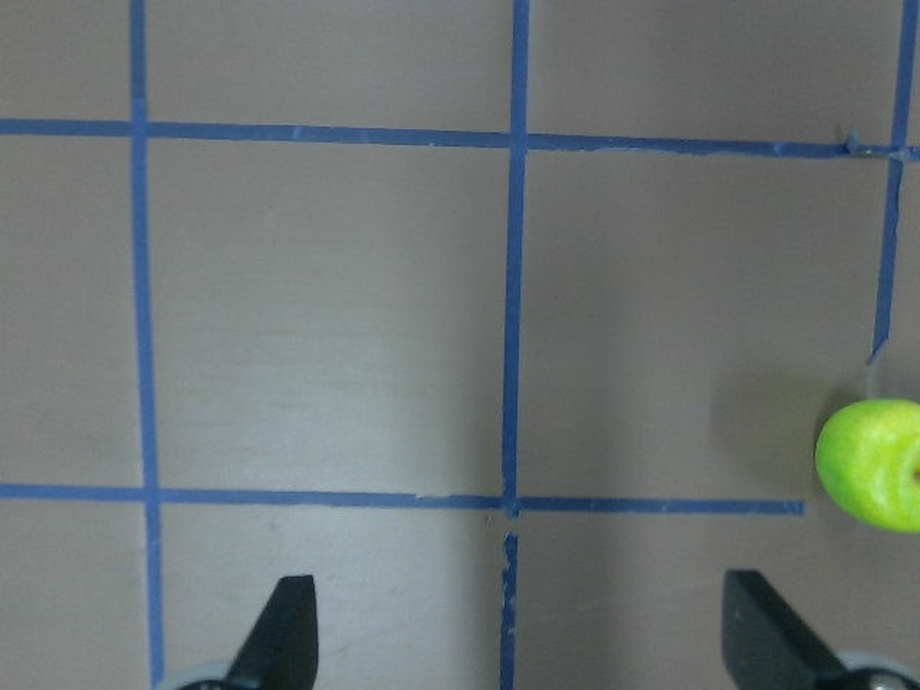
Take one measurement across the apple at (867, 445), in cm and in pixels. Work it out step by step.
True size ≈ 7.4 cm
Edges: (867, 400), (867, 522)
Apparent size = 522 − 400 = 122 px
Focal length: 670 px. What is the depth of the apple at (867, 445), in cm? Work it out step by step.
Distance from the camera = focal length × true size / apparent size = 670 × 7.4 / 122 = 40.6 cm
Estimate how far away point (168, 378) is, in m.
0.436
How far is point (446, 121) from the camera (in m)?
0.424
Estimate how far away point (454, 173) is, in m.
0.427
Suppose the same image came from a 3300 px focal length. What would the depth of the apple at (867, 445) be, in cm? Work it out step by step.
Distance from the camera = focal length × true size / apparent size = 3300 × 7.4 / 122 = 200.2 cm
